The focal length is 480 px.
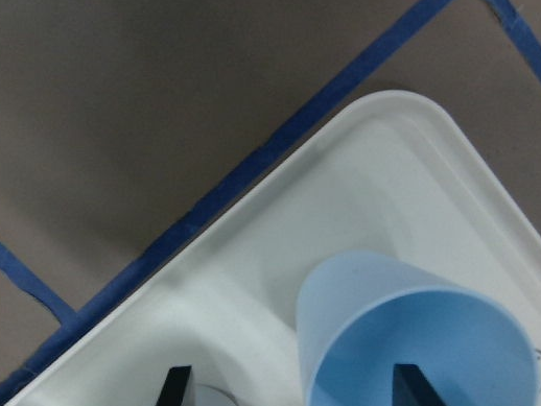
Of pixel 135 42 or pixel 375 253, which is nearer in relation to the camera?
pixel 135 42

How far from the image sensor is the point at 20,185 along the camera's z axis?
0.211 metres

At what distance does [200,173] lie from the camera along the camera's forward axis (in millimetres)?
220

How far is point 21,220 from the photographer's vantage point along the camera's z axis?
214mm

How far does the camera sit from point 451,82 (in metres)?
0.227

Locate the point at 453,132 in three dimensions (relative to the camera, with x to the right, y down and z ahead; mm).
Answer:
(82, -32, 220)

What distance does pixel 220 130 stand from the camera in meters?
0.218

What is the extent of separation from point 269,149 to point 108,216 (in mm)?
80

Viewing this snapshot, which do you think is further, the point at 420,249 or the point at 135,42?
the point at 420,249

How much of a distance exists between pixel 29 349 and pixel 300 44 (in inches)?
7.41

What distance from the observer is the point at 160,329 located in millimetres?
227

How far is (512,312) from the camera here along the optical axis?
248 millimetres

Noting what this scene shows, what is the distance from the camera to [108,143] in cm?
21.3

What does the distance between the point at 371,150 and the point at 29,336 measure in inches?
7.14

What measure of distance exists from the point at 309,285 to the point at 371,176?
2.28 inches

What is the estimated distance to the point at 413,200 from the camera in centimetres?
23.2

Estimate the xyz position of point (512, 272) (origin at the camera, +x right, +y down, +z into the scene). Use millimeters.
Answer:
(120, 35, 243)

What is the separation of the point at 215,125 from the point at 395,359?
0.136m

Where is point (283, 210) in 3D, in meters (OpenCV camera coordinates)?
(0.006, 0.003, 0.225)

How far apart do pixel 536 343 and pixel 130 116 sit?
23.0 cm
